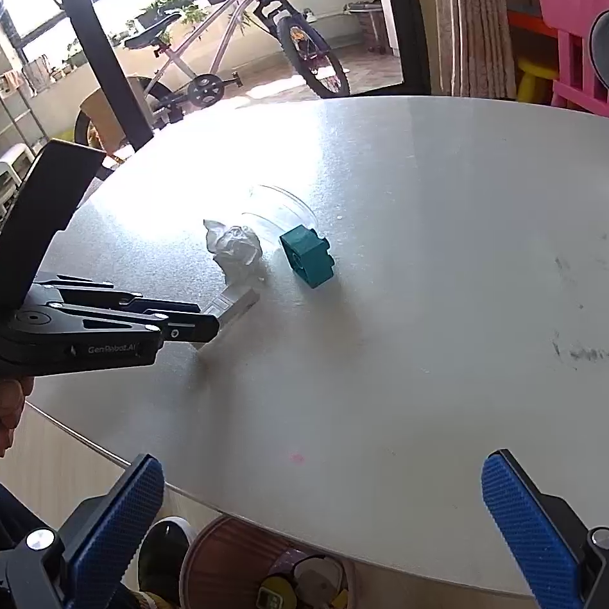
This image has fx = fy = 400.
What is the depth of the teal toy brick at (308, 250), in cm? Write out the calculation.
True size ~ 4.2 cm
Edges: (295, 228), (325, 280)
Size in pixels = sqrt((325 - 295)**2 + (280 - 228)**2) = 60 px
Distance = focal length * true size / size in pixels = 400 * 4.2 / 60 = 28.0 cm
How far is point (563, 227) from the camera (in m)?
0.257
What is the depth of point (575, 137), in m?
0.333
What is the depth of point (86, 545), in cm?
6.8
